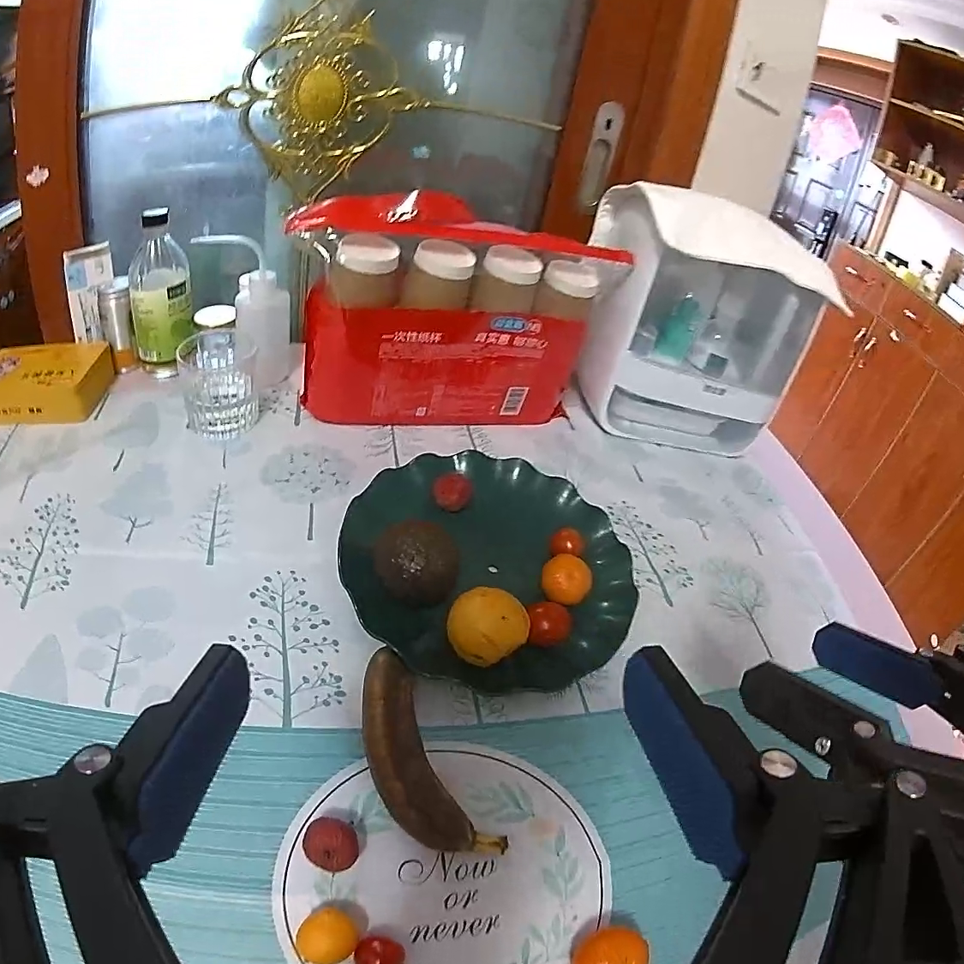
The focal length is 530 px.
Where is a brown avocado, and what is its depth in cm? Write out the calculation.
Pixel: (416, 559)
Edge pixels: (416, 519), (416, 606)
Apparent span = 606 − 519 = 87 px
True span ≈ 6.0 cm
Distance from the camera = focal length × true span / apparent span = 530 × 6.0 / 87 = 36.6 cm
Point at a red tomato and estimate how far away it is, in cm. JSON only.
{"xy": [378, 957], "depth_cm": 20.0}
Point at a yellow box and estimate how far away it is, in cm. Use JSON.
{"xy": [54, 385], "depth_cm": 45.0}
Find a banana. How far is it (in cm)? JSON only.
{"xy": [416, 799], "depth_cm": 26.2}
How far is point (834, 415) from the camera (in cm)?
164.2
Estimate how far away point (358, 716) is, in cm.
32.5
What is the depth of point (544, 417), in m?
0.586
